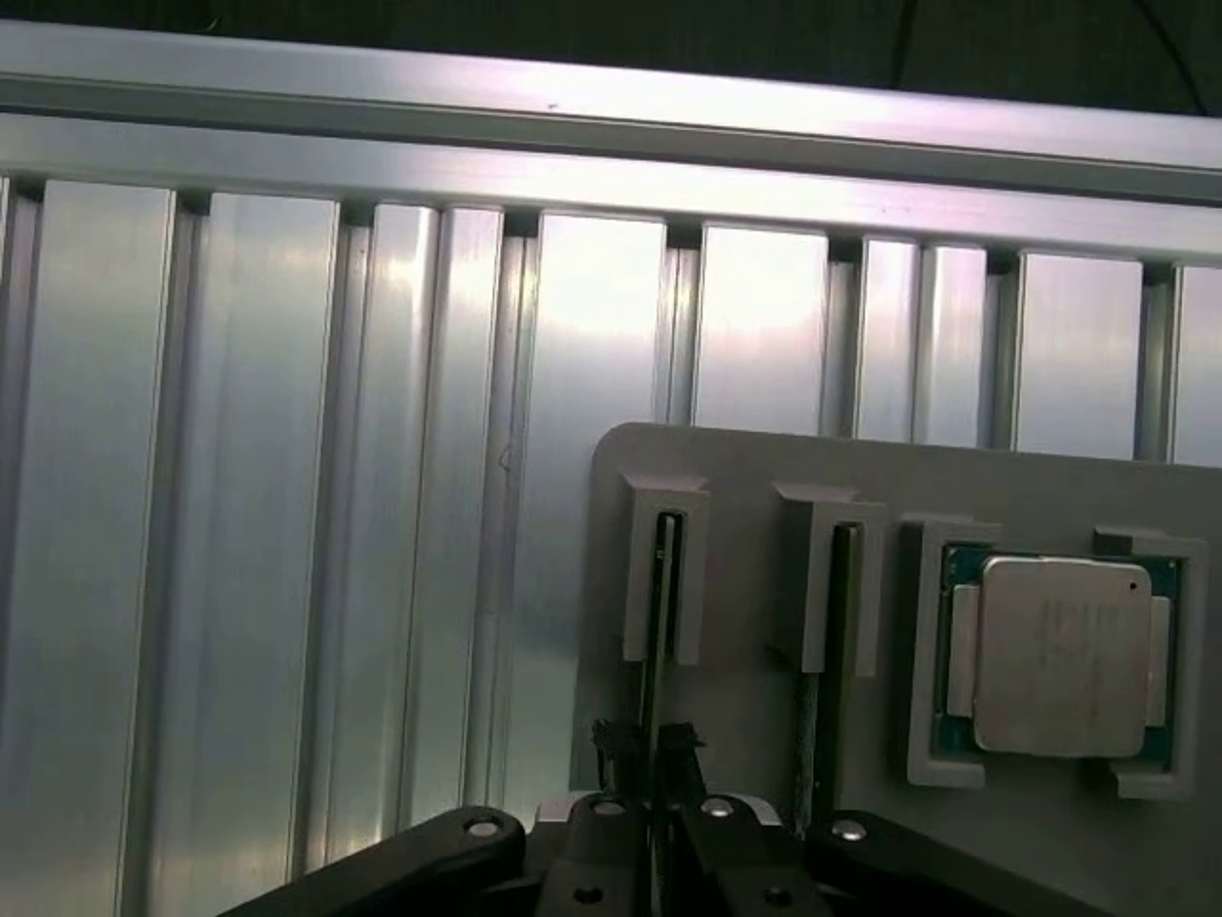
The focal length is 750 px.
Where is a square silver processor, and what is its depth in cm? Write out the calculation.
Position in the image: (1062, 650)
Edge pixels: (1058, 755), (1068, 558)
Apparent span = √((1068 - 1058)² + (755 - 558)²) = 197 px
Physical span ≈ 4.3 cm
Distance = focal length × physical span / apparent span = 750 × 4.3 / 197 = 16.4 cm
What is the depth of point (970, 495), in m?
0.178
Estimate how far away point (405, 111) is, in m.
0.183
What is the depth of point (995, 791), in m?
0.174
